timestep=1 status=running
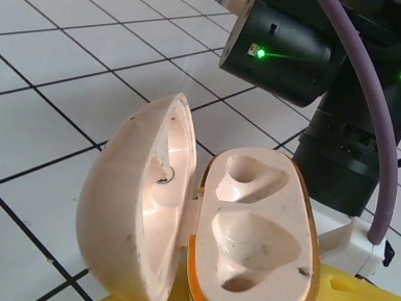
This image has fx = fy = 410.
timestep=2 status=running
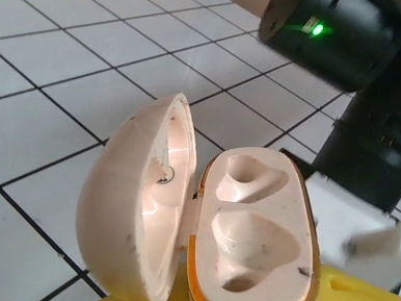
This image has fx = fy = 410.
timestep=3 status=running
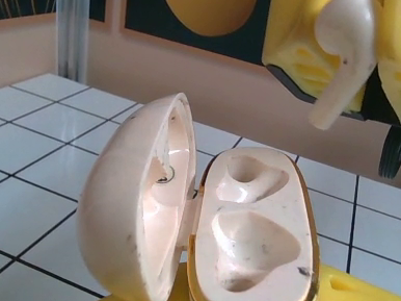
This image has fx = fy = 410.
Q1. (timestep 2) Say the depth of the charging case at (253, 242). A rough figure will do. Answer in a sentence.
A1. I'd say 8 cm.

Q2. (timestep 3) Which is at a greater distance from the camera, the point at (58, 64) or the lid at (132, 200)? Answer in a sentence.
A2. The point at (58, 64) is the more distant one.

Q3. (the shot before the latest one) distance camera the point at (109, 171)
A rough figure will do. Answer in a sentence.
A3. It's roughly 7 cm from the lens.

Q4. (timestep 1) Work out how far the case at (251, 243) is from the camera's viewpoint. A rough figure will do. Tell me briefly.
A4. 8 cm.

